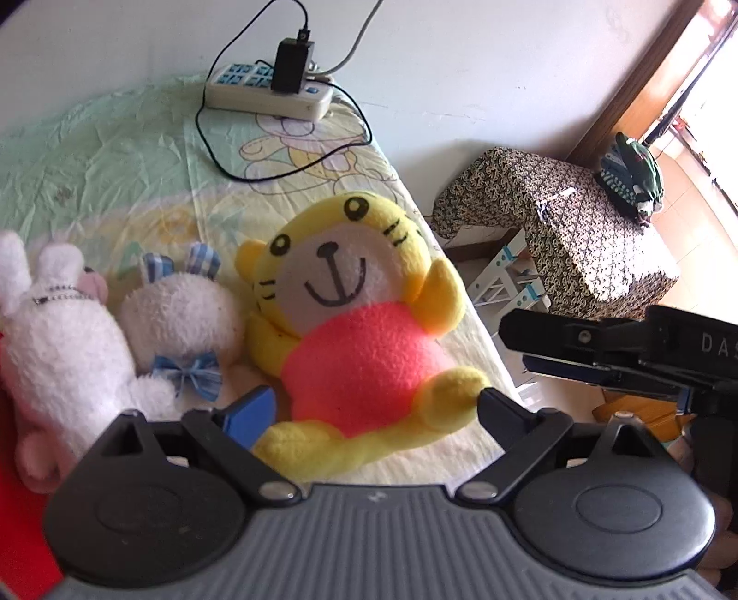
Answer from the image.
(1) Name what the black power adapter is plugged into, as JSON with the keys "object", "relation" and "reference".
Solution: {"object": "black power adapter", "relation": "plugged into", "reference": "power strip"}
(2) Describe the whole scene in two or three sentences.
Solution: Several plush toys, including a yellow one with a smiling face and pale fluffy ones, lie on a light patterned sheet beside a white wall. Behind them are a white strip of sockets and a black cable, while a surface draped in a dark-and-light patterned cloth stands to the right. Black gripper parts fill the bottom of the view, and bright light comes in at the upper right.
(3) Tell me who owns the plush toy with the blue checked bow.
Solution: I can't tell from the photo who owns it.
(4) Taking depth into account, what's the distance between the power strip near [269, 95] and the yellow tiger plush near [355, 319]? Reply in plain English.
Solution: It comes to 12.8in.
